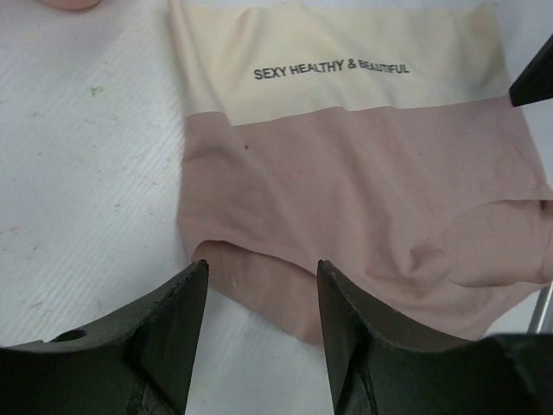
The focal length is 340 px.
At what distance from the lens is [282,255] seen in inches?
8.53

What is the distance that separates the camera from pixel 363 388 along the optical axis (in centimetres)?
7.5

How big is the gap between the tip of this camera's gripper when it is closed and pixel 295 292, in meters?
0.077

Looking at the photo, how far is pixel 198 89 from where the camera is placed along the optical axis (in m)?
0.208

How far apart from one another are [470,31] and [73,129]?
319 millimetres

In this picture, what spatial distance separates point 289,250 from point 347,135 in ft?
0.303

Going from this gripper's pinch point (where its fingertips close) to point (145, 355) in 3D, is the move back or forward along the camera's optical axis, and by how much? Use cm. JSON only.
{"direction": "back", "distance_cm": 7.1}

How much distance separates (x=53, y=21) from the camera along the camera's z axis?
18.4 centimetres

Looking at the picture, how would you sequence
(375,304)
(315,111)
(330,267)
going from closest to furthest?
(375,304) → (330,267) → (315,111)

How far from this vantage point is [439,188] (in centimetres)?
26.4

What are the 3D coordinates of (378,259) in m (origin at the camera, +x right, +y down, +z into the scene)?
(0.068, 0.035, 0.239)

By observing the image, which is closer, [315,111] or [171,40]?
[171,40]

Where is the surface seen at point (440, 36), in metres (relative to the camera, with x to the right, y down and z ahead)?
(0.132, -0.145, 0.278)

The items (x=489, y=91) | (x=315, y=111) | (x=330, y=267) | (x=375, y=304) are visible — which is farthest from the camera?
(x=489, y=91)

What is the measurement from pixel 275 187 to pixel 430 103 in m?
0.150

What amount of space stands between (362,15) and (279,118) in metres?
0.113

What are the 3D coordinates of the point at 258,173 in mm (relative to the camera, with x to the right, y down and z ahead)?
(-15, -24, 217)

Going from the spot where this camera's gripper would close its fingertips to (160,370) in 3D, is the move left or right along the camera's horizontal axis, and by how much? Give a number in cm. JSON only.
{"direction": "left", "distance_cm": 2.4}

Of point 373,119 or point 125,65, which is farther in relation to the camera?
point 373,119

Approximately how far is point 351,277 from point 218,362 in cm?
10.2

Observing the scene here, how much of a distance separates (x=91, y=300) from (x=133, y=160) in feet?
0.263

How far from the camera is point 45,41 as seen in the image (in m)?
0.182

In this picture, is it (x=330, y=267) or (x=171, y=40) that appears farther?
(x=171, y=40)

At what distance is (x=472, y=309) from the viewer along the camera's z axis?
26.5 cm

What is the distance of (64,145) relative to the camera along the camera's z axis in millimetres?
181

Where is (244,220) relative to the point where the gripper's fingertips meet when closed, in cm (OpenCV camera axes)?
(-1.6, -1.8, 6.3)

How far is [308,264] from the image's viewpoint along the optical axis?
0.221m
